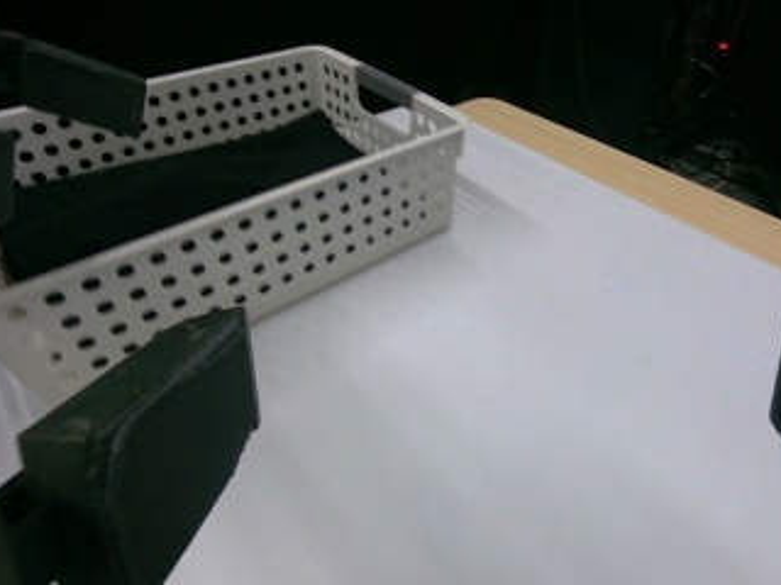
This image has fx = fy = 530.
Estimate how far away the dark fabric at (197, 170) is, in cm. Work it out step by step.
True span: about 25.3 cm
Opposite edges: (0, 243), (328, 123)
Apparent span = sqrt((328 - 0)^2 + (243 - 123)^2) = 349 px
Distance = focal length * true span / apparent span = 530 * 25.3 / 349 = 38.4 cm
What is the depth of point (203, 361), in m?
0.069
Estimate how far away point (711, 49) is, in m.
1.736
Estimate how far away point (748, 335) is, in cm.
32.0
